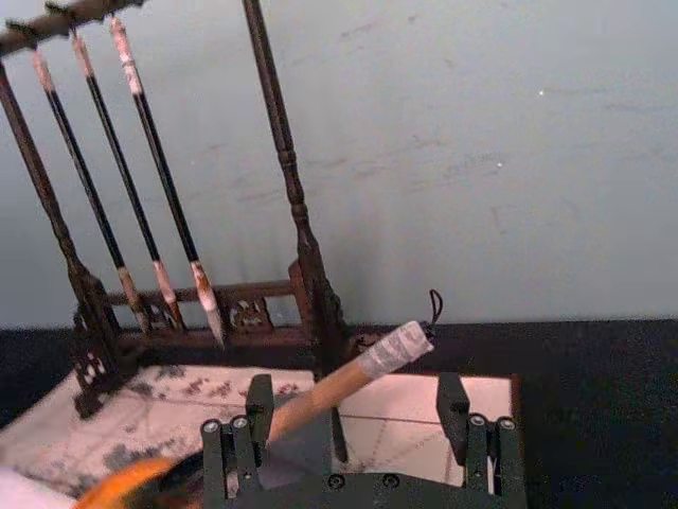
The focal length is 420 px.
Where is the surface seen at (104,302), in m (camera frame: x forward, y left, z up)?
(0.414, 0.232, -0.048)

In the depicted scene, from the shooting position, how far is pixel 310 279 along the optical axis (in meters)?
0.33

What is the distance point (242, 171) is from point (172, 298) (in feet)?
0.52

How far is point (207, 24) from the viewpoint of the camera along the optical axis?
0.40 m

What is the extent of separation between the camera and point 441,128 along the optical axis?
366mm

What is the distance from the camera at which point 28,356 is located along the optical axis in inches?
23.23

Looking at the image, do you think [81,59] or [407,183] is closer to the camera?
[81,59]

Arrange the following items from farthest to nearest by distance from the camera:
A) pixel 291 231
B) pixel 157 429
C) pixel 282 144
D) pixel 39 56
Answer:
pixel 291 231, pixel 157 429, pixel 39 56, pixel 282 144

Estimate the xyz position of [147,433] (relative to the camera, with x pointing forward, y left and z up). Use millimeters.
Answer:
(368, 168, -158)

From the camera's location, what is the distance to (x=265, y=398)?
5.90 inches

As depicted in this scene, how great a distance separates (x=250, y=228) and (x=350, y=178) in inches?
5.34

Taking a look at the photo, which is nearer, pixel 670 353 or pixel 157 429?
pixel 670 353

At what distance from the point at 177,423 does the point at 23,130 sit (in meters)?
0.29

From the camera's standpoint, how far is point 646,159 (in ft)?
1.06

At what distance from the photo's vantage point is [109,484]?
0.964ft

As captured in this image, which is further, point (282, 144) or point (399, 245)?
point (399, 245)

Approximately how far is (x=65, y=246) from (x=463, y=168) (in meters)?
0.38

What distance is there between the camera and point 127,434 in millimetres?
373

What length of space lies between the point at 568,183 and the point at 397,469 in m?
0.27

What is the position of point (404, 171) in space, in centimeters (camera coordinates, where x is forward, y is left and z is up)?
(39.1, -6.3, 7.8)

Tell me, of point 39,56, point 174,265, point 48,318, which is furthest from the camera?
point 48,318

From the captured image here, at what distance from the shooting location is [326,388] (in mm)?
198

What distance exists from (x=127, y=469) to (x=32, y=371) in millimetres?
339
